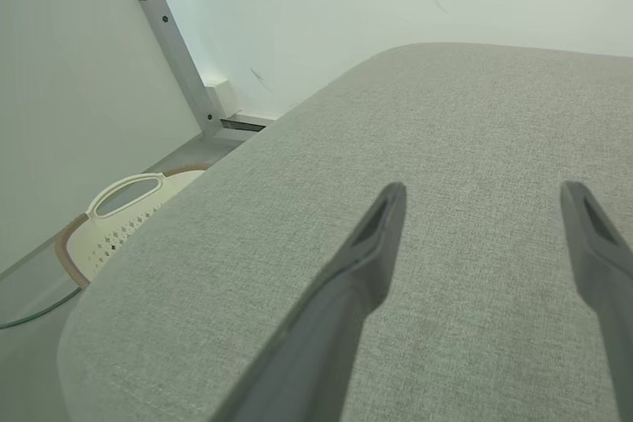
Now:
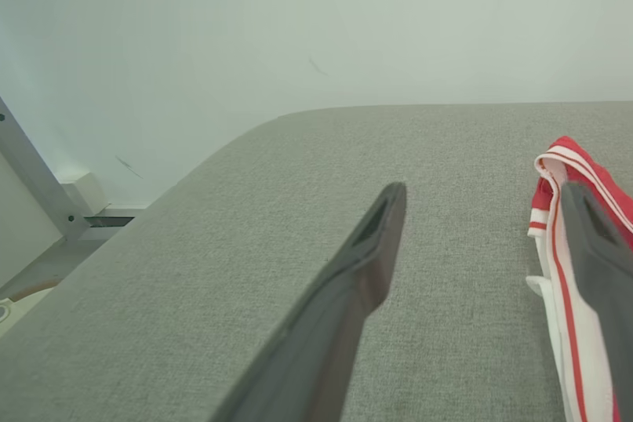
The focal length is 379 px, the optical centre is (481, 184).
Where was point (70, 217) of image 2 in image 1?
[209, 116]
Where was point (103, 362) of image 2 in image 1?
[279, 214]
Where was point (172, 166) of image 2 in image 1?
[297, 84]
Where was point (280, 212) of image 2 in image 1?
[421, 121]
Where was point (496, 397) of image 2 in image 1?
out of view
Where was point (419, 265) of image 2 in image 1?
[554, 182]
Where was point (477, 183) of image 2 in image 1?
[608, 121]
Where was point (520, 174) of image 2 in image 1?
out of view
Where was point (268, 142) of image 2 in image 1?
[401, 63]
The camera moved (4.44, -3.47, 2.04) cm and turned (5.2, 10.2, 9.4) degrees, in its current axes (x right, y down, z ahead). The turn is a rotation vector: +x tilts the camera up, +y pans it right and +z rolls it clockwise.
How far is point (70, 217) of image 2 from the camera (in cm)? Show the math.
Match in image 1: (209, 116)
Lens distortion: too large to triangulate
Estimated depth ~ 70.2 cm
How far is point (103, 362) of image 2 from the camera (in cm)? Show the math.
Match in image 1: (279, 214)
Lens distortion: too large to triangulate
Estimated depth ~ 20.3 cm
